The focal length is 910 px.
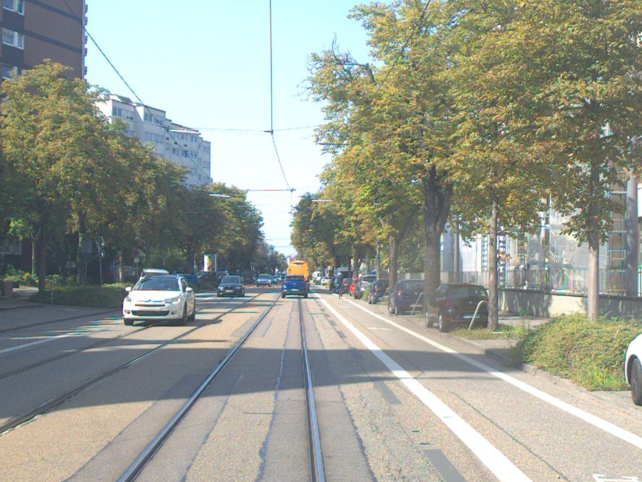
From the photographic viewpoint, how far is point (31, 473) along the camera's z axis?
694 cm

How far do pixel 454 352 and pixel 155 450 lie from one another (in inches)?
490

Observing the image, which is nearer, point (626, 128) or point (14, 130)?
point (626, 128)

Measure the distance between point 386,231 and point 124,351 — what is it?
30575 millimetres

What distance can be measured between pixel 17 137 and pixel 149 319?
15.9m

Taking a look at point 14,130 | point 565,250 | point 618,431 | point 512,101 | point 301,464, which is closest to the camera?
point 301,464

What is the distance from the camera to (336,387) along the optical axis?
1268 centimetres

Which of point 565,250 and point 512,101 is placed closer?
point 512,101

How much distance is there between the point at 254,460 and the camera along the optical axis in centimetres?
759

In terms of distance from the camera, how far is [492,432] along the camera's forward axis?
29.7ft

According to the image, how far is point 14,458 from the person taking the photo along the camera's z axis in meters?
7.46

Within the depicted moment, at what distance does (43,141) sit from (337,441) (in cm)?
3498

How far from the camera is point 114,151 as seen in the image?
41.5 meters

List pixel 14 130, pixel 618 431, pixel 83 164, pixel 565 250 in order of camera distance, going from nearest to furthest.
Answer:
pixel 618 431, pixel 83 164, pixel 14 130, pixel 565 250

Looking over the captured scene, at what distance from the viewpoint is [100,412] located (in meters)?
10.1

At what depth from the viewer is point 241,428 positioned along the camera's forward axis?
30.5ft

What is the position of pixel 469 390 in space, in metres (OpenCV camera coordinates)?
(2.09, 2.00, 12.70)

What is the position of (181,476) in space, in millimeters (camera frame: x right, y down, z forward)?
(-1063, 1708, 6900)

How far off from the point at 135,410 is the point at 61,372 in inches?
182

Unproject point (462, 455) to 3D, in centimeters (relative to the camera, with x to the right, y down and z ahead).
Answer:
(123, 177, 783)

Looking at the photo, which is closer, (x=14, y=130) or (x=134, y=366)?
(x=134, y=366)

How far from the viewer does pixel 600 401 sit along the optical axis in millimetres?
12121

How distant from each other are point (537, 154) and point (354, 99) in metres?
12.1
